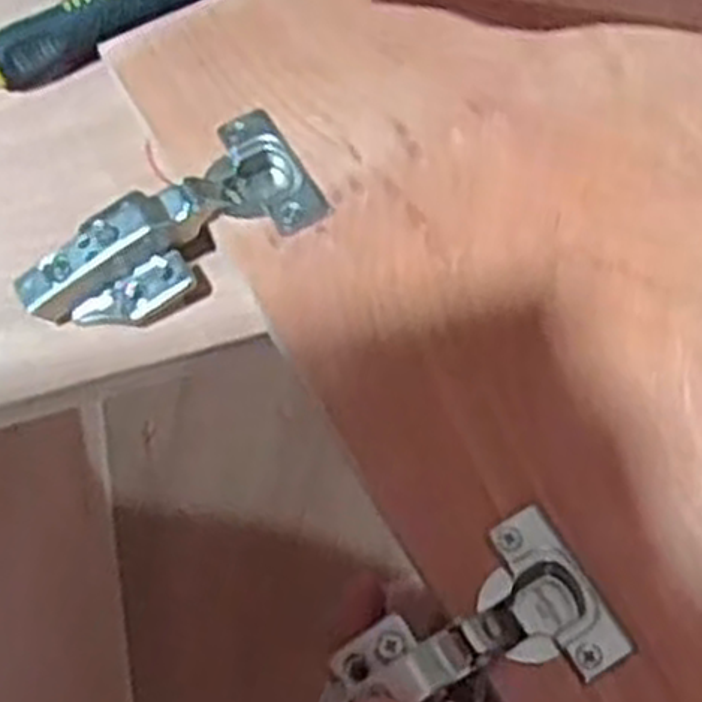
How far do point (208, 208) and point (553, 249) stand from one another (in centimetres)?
13.8

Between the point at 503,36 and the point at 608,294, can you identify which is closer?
the point at 608,294

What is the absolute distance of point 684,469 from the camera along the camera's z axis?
40.6cm

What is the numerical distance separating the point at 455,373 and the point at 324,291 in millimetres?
63

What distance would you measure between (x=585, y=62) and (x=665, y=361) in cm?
14.8

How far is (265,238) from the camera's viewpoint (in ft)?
1.53

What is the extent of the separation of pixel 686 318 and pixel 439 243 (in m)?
0.10

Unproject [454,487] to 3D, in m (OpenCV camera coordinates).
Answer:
(0.037, 0.049, 0.413)

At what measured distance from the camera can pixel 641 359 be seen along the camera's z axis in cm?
42.8

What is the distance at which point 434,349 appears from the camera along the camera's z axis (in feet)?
1.43

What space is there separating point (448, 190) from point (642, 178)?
80 mm

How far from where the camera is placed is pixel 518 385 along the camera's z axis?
0.42 metres

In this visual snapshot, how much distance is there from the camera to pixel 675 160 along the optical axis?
0.47 meters

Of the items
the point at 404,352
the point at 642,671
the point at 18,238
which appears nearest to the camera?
the point at 642,671

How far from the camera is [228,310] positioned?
1.558 feet

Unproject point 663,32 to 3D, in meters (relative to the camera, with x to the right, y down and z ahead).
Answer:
(0.138, -0.141, 0.501)

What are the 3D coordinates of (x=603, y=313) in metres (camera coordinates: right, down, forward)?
(0.098, -0.014, 0.440)

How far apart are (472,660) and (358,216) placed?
186 millimetres

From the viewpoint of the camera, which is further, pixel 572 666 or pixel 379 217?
pixel 379 217

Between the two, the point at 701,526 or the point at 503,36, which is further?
the point at 503,36

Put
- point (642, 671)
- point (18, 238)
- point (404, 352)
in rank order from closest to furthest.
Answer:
point (642, 671), point (404, 352), point (18, 238)

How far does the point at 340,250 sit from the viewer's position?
46.2 centimetres

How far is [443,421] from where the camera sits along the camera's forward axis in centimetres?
42.2
